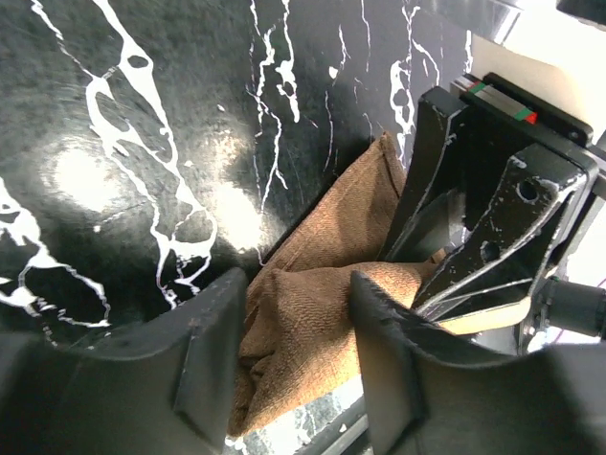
Question: Which of the point at [587, 169] and the point at [242, 254] is at the front, depth-wise? Answer in a sentence.
Answer: It looks like the point at [587, 169] is nearer.

Question: distance from camera to the point at [213, 354]? Tell me briefly.
Answer: Close to 9.1 centimetres.

Question: How far is the point at [419, 60] from where the picture was taken? Tell me briefly.
Answer: Roughly 23.9 centimetres from the viewpoint.

Question: How much distance separates the camera from the point at [527, 242]? Answer in a sentence.
Answer: Its depth is about 14.9 centimetres.

Question: Say the depth of the point at [288, 111]. Answer in a sentence.
Answer: The depth is 17.2 centimetres.

Question: Could you estimate how far the point at [327, 378] is from the camera? Tell me briefly.
Answer: About 14.5 centimetres from the camera.

Question: Checking: how far is the point at [587, 169] from the point at [419, 60]? Tell me briefly.
Answer: Approximately 14.9 centimetres.

Question: Say how far the point at [242, 254] is from the point at [527, 242]. Tell me briefly.
Answer: Best guess: 11.8 centimetres.

